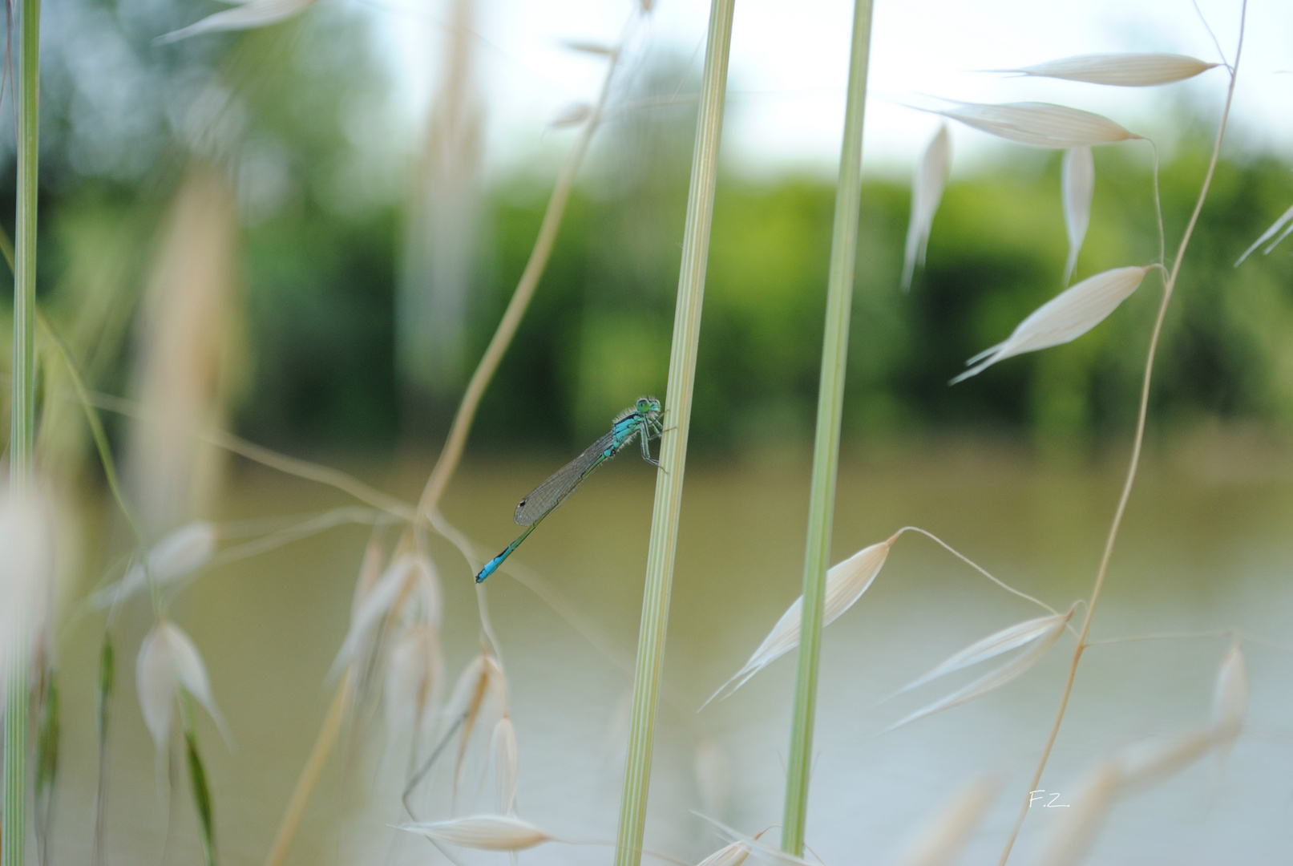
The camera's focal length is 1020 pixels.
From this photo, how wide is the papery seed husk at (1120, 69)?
0.3 centimeters.
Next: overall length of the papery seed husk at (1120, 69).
2.5 centimeters.
